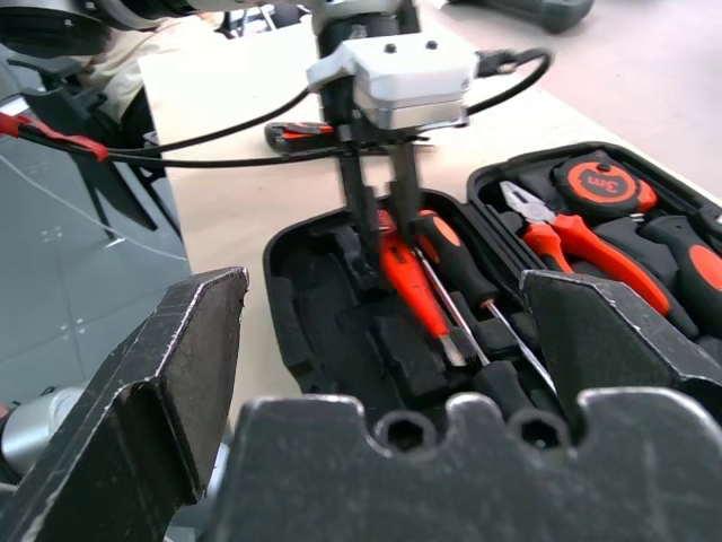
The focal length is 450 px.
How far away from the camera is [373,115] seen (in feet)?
0.613

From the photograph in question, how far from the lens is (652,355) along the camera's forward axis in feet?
0.200

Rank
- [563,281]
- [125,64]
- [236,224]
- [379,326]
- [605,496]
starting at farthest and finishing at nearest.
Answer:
[125,64] > [236,224] > [379,326] > [563,281] > [605,496]

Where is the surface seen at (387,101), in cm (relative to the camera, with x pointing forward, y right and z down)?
(17.6, 1.2, -6.5)

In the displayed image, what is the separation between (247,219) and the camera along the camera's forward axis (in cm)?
34.9

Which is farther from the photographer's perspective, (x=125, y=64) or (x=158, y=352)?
(x=125, y=64)

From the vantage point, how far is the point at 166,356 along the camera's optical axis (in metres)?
0.061

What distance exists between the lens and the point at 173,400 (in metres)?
0.060

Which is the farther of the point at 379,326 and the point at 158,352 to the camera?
the point at 379,326

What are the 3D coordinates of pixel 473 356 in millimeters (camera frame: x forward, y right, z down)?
(230, 59, 45)

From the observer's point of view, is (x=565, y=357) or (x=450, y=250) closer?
(x=565, y=357)

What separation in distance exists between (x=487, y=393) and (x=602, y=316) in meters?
0.154

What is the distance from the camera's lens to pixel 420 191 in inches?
10.54

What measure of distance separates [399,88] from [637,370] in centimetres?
14.0

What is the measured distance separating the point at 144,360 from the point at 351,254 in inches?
8.81

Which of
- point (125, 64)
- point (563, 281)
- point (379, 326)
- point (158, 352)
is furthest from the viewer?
point (125, 64)

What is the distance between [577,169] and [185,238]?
0.958 ft

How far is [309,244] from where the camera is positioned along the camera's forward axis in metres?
0.300

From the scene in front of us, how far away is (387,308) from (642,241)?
0.531 feet

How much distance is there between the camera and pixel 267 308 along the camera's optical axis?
0.939ft

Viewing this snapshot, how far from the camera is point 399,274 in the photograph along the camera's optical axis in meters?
0.260

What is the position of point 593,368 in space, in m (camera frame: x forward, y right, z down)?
(0.074, 0.039, 0.017)

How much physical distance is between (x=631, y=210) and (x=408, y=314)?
16.9cm
